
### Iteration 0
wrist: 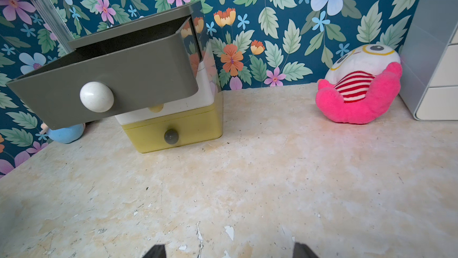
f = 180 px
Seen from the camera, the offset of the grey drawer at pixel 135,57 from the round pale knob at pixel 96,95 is 0.041 m to the right, 0.034 m up and 0.003 m back.

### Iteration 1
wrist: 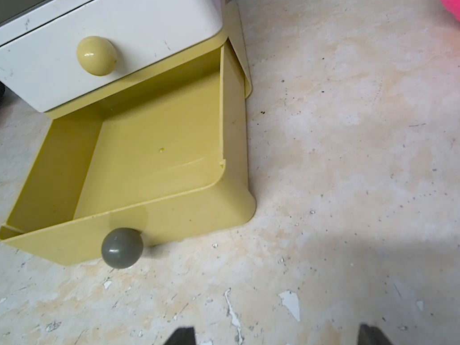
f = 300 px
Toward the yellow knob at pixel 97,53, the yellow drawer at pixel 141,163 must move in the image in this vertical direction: up.
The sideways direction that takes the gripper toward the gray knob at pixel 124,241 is left.
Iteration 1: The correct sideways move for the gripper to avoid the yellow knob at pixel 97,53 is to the right.
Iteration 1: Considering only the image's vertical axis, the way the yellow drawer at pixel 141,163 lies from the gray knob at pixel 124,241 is up.
